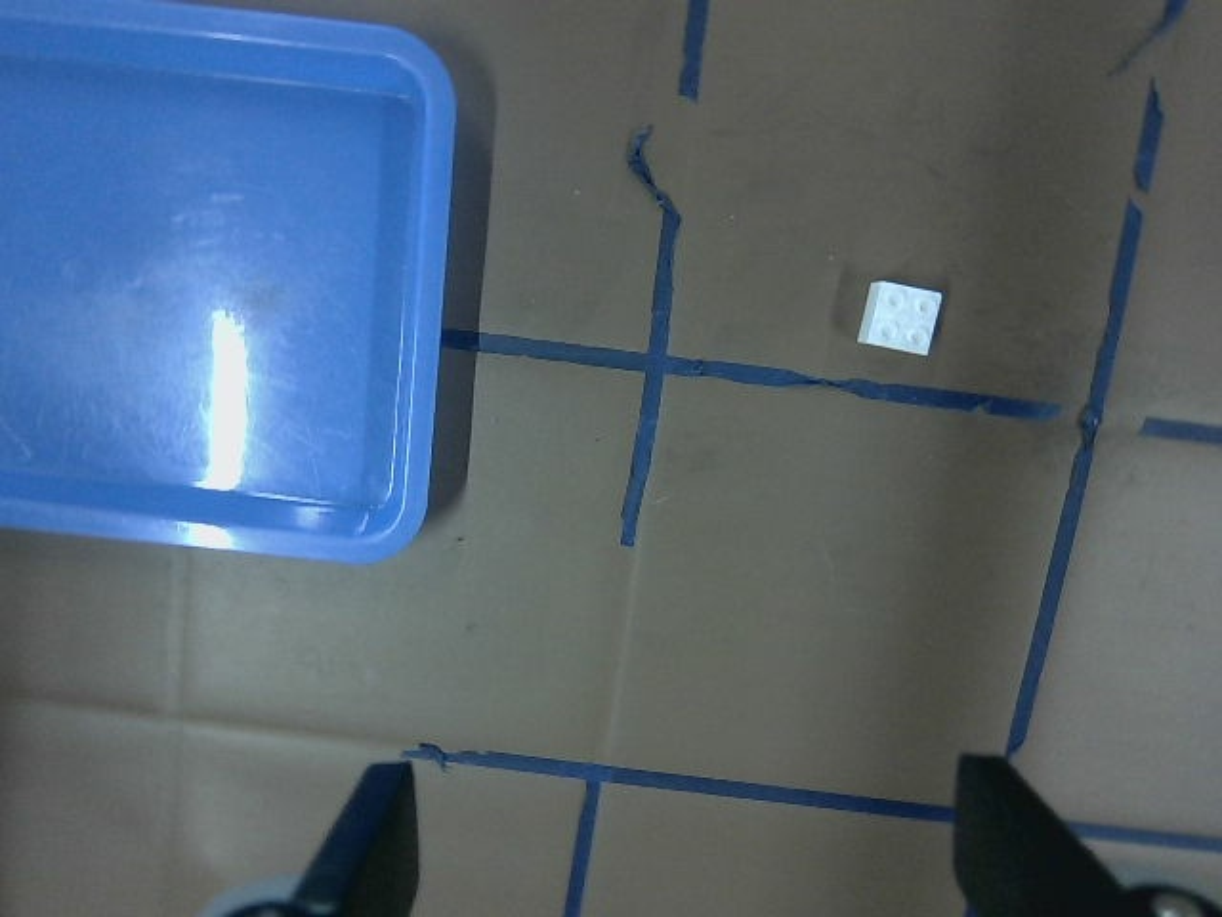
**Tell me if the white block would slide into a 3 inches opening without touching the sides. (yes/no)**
Yes

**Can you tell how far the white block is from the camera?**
18 inches

